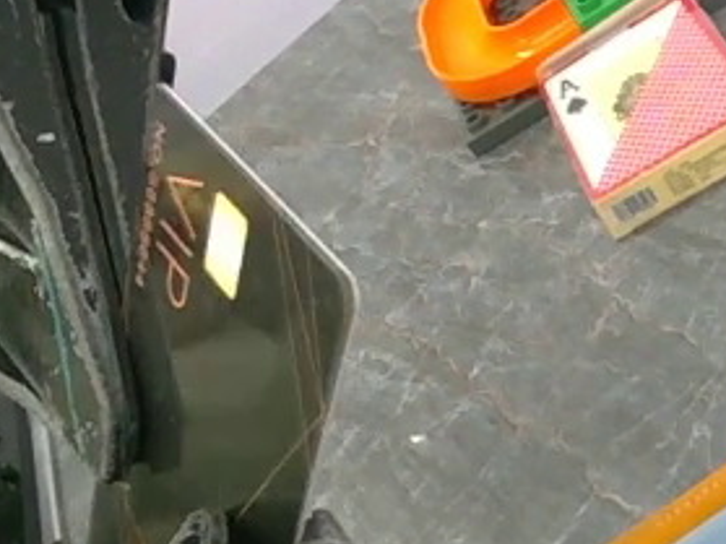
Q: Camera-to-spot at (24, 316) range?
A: Around 18 cm
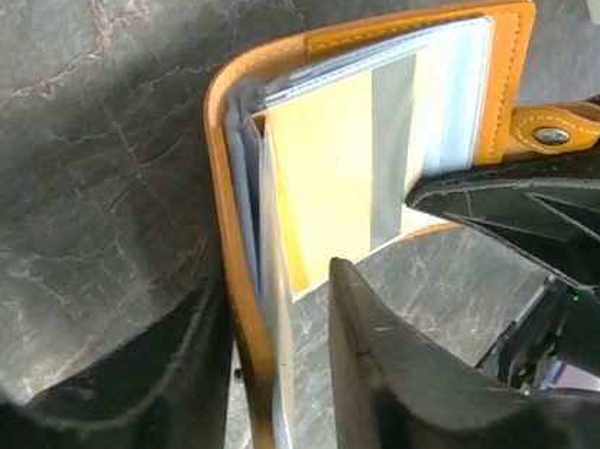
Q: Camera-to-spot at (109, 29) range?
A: Around 14 cm
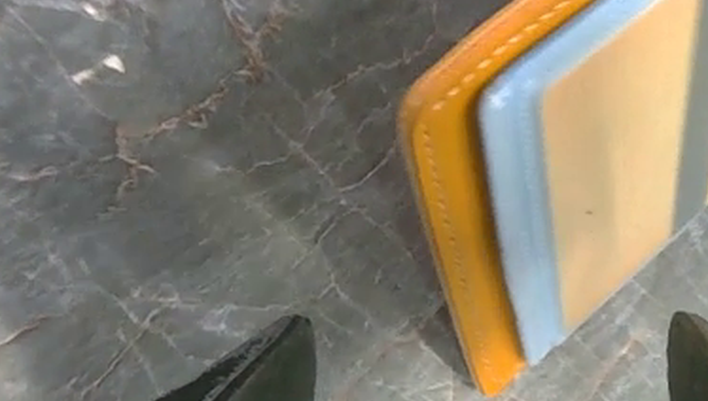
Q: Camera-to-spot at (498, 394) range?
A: Around 19 cm
